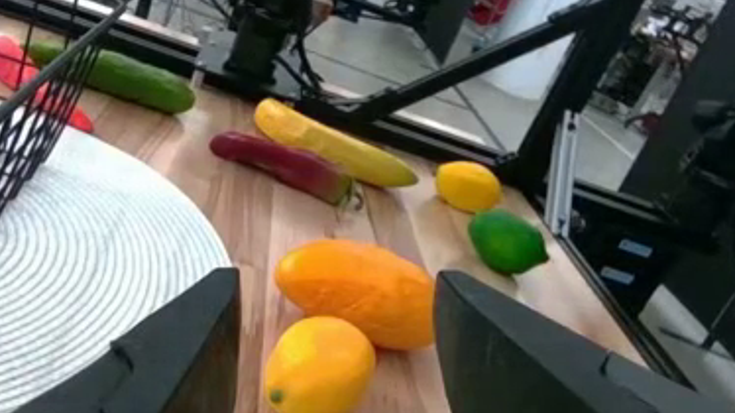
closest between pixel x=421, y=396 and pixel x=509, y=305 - pixel x=509, y=305
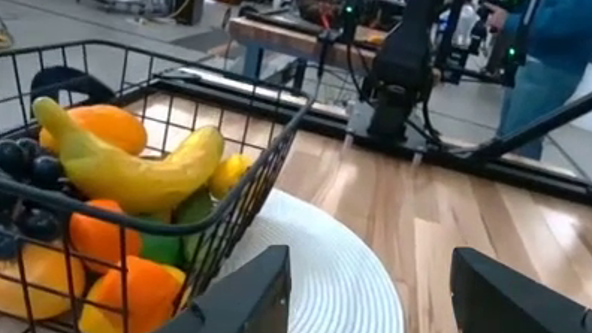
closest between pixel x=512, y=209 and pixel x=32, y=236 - pixel x=32, y=236
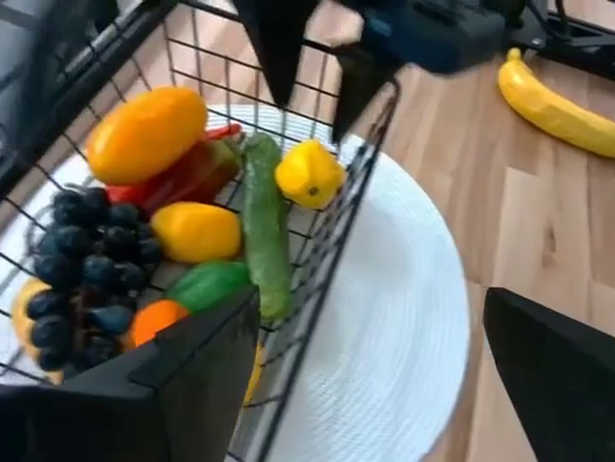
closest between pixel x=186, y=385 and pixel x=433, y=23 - pixel x=186, y=385
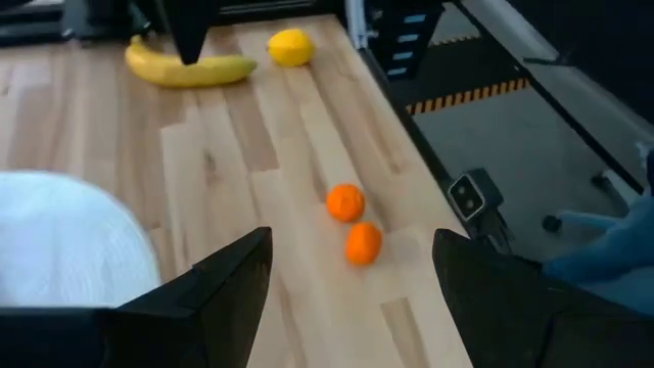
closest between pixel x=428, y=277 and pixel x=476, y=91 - pixel x=428, y=277
